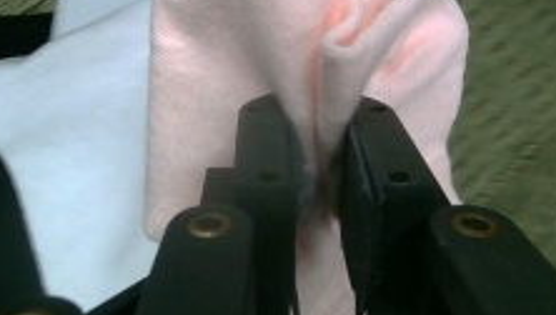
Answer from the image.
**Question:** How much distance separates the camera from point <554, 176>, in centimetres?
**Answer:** I'd estimate 21.9 cm.

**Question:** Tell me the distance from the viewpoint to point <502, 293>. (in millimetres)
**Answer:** Its depth is about 61 mm.

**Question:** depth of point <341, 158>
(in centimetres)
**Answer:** Depth: 10.0 cm.

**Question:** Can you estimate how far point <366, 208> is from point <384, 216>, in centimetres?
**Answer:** approx 0.4 cm

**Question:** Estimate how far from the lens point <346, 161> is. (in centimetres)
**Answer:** Roughly 9.5 cm.

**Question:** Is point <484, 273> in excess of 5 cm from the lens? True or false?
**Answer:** true

